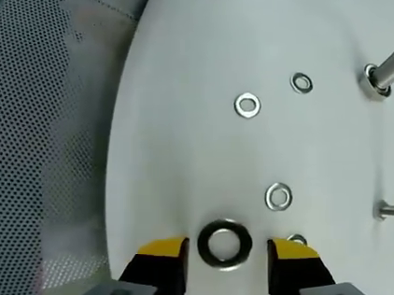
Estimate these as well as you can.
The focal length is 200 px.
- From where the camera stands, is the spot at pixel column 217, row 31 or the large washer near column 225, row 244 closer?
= large washer near column 225, row 244
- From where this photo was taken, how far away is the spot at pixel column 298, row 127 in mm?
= 129
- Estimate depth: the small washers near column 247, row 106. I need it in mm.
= 138
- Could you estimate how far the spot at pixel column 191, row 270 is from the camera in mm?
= 118
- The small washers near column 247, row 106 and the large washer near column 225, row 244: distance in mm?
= 98
